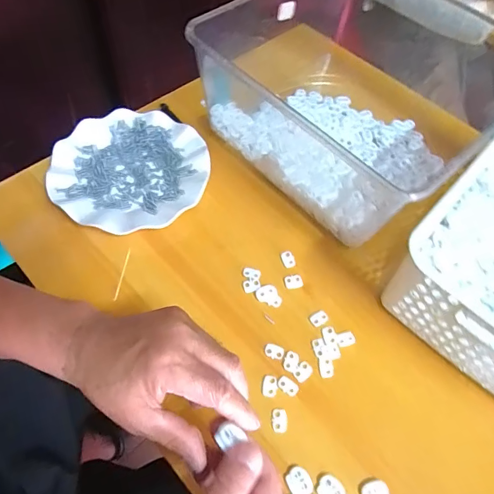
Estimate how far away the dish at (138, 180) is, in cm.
48.6
